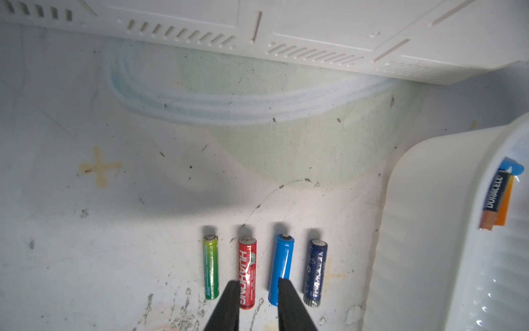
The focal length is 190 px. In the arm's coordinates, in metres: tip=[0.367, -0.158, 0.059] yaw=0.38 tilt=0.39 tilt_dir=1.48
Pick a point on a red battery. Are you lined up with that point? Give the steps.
Red battery: at (247, 242)
Spot straight below the gripper: (250, 245)
Error right in the image ≈ -0.002 m
Error up in the image ≈ 0.002 m
Image right, in the arm's axes = (cos(yaw), sin(yaw)) = (cos(0.38), sin(0.38)) = (0.929, 0.371)
Image up, in the arm's axes = (-sin(yaw), cos(yaw)) = (-0.371, 0.929)
Move = error right × image right + error up × image up = -0.002 × (0.929, 0.371) + 0.002 × (-0.371, 0.929) = (-0.003, 0.001) m
New position = tip + move = (0.367, -0.158) + (-0.003, 0.001) = (0.364, -0.157) m
Distance to move = √((-0.003)² + 0.001²) = 0.003 m
Lined up (within 0.02 m)? 0.003 < 0.02, so yes
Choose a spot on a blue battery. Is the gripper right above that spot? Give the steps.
Blue battery: at (283, 239)
Spot straight below the gripper: (250, 245)
Error right in the image ≈ 0.025 m
Error up in the image ≈ 0.002 m
Image right, in the arm's axes = (cos(yaw), sin(yaw)) = (cos(0.38), sin(0.38)) = (0.929, 0.371)
Image up, in the arm's axes = (-sin(yaw), cos(yaw)) = (-0.371, 0.929)
Move = error right × image right + error up × image up = 0.025 × (0.929, 0.371) + 0.002 × (-0.371, 0.929) = (0.022, 0.011) m
New position = tip + move = (0.367, -0.158) + (0.022, 0.011) = (0.389, -0.147) m
Distance to move = √(0.022² + 0.011²) = 0.025 m
Lined up (within 0.02 m)? 0.025 ≥ 0.02, so no
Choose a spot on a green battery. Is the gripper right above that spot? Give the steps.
Green battery: at (210, 240)
Spot straight below the gripper: (250, 245)
Error right in the image ≈ -0.028 m
Error up in the image ≈ 0.004 m
Image right, in the arm's axes = (cos(yaw), sin(yaw)) = (cos(0.38), sin(0.38)) = (0.929, 0.371)
Image up, in the arm's axes = (-sin(yaw), cos(yaw)) = (-0.371, 0.929)
Move = error right × image right + error up × image up = -0.028 × (0.929, 0.371) + 0.004 × (-0.371, 0.929) = (-0.027, -0.007) m
New position = tip + move = (0.367, -0.158) + (-0.027, -0.007) = (0.340, -0.165) m
Distance to move = √((-0.027)² + (-0.007)²) = 0.028 m
Lined up (within 0.02 m)? 0.028 ≥ 0.02, so no
